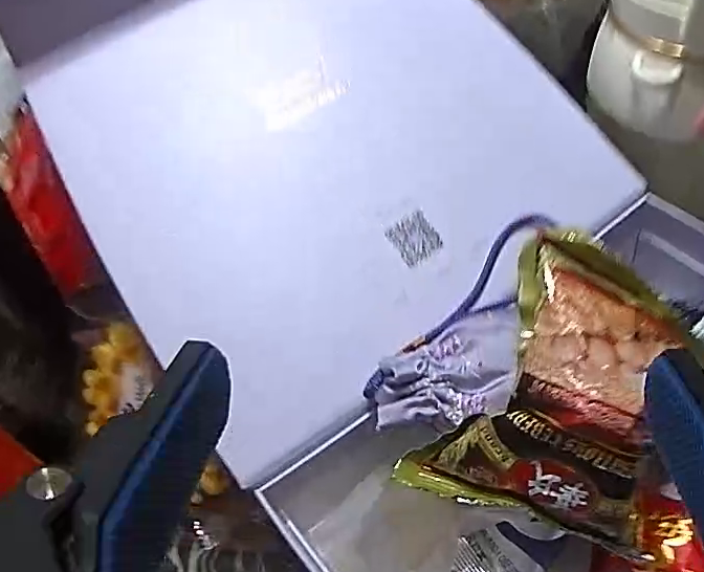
distance camera the brown-green snack packet at (x=571, y=392)
[cm] Round it.

17 cm.

Can you tell how far pixel (x=286, y=197) is from the camera, in cm? Round it.

26 cm.

Is the purple drawstring pouch at (x=435, y=381) farther from the camera than pixel (x=125, y=487), or is it the other way around?

The purple drawstring pouch at (x=435, y=381).

What distance is pixel (x=628, y=104) from the camera at, in cm? Round it.

28 cm.

Could you estimate how far pixel (x=477, y=418) is from the camera, in cm? Round it.

19 cm.

Tell me the distance from the viewpoint to pixel (x=374, y=394). [cm] Round it.

23 cm.

Guess how far pixel (x=69, y=87) is from the lens. [cm] Round it.

27 cm.

